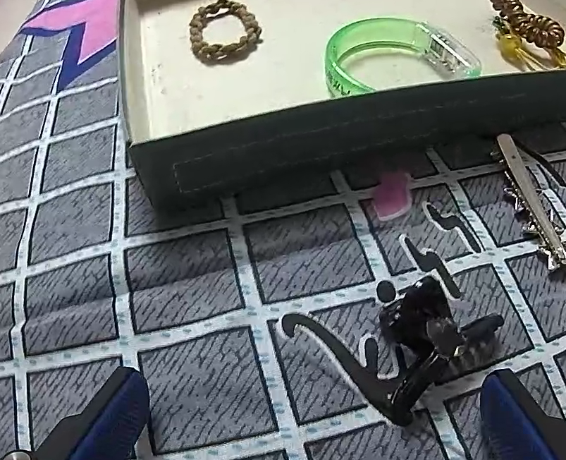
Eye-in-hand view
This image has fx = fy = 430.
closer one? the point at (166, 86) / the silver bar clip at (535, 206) It looks like the silver bar clip at (535, 206) is nearer.
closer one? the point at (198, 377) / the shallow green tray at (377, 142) It looks like the point at (198, 377) is nearer.
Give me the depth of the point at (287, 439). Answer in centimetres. About 11 cm from the camera.
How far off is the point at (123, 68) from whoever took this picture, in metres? I'd say 0.17 m.
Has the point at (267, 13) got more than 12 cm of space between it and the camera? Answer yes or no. yes
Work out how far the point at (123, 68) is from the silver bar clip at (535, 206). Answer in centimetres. It's about 18 cm.
